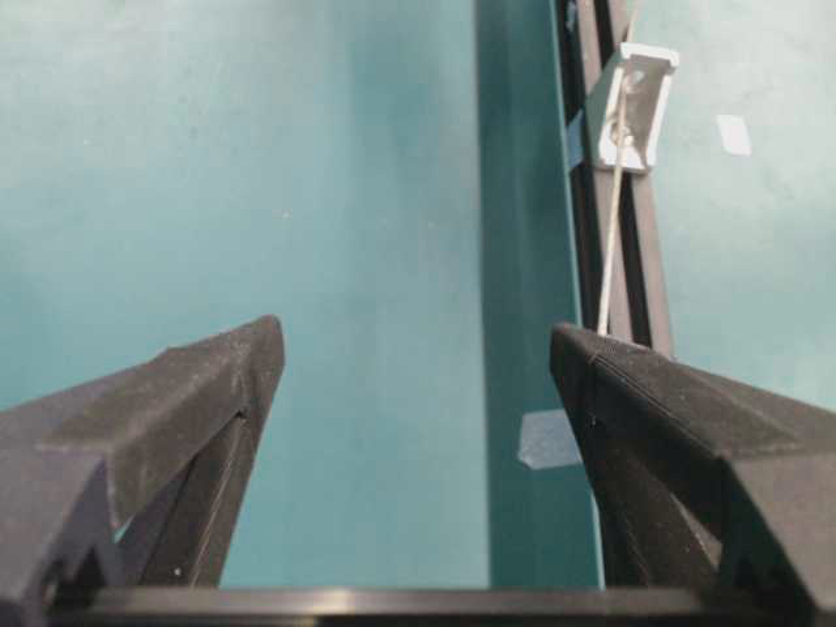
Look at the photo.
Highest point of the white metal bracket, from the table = 6.4 centimeters.
